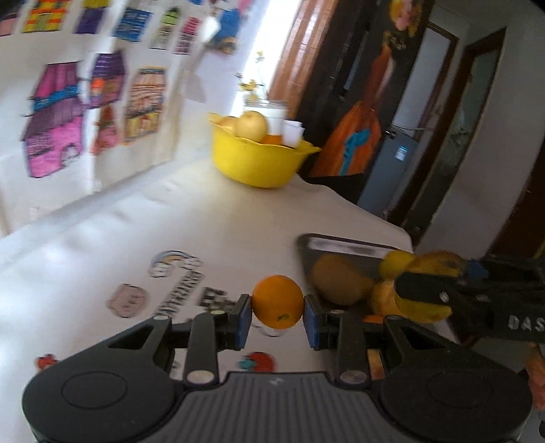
**Does the spot at pixel (405, 332) sit beyond the 40 millimeters mark from the camera?
1: Yes
2: No**
1

**how far away is the spot at pixel (204, 299) from the camera in this shot
1: 466 millimeters
2: 235 millimeters
3: 118 millimeters
4: 926 millimeters**
2

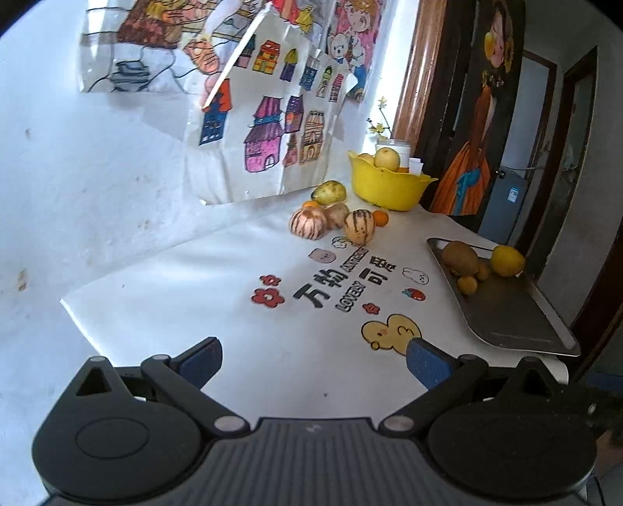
**Does the spot at pixel (561, 287) sit beyond the 2000 millimeters mark from the camera?
1: No
2: Yes**
1

**how far away is the spot at pixel (388, 175) from the camera in this shot
1: 312 millimeters
2: 565 millimeters**
2

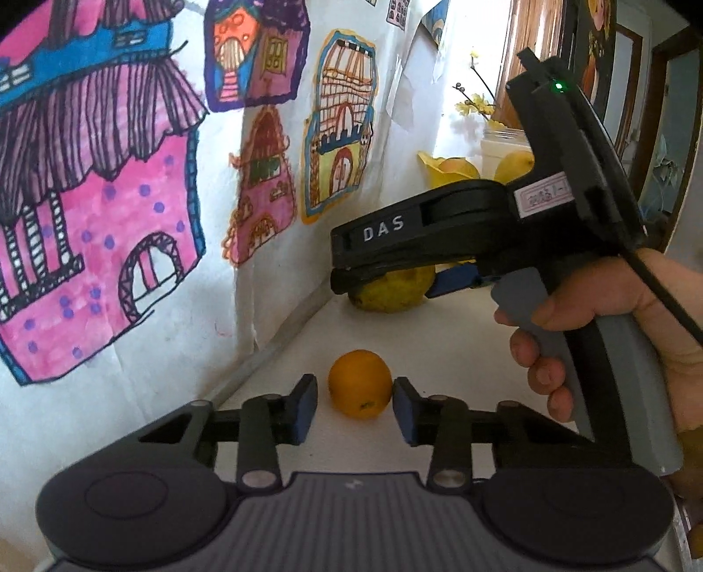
**Does the spot at pixel (517, 339) sit beyond the 64 millimeters mark from the camera?
1: Yes
2: No**
1

**how far away is the spot at pixel (331, 301) from the camera in this shot
1: 31 millimeters
2: 123 millimeters
3: 62 millimeters
4: 245 millimeters**
4

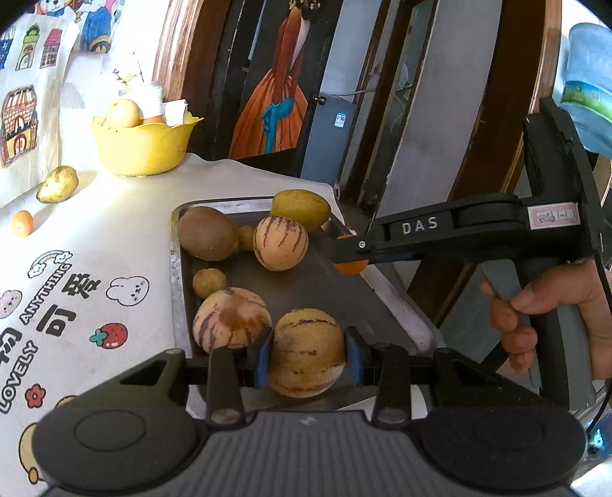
**Does the spot at pixel (282, 354) sit beyond the 270 millimeters mark from the camera?
1: Yes
2: No**
2

**how far away is the spot at pixel (391, 228) from the camera in this shot
1: 53 millimeters
2: 151 millimeters
3: 90 millimeters
4: 32 millimeters**
2

